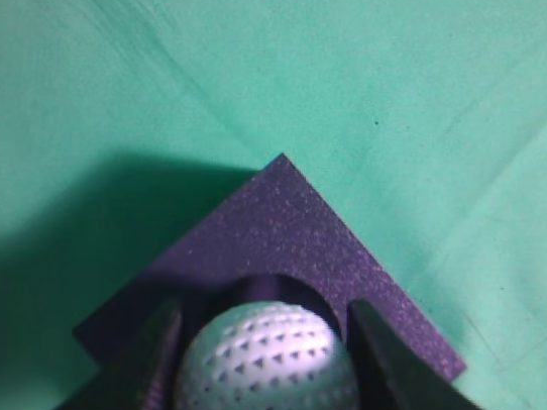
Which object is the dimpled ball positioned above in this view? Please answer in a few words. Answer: The dark, flat-topped block.
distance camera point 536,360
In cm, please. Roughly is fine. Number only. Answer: 23
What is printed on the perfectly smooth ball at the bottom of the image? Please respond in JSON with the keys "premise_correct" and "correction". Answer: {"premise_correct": false, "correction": "The ball at the bottom of the image is not smooth; its surface is covered in dimples."}
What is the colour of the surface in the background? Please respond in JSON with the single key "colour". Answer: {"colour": "green"}
